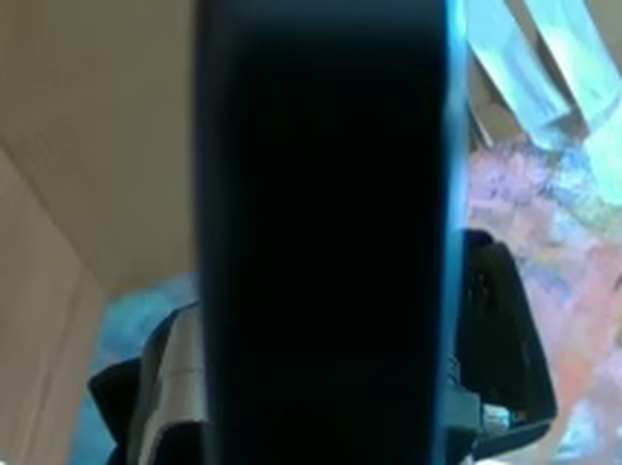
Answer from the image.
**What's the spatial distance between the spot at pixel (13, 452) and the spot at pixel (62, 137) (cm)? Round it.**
Approximately 33 cm.

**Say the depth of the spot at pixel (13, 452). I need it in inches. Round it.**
Approximately 30 in.

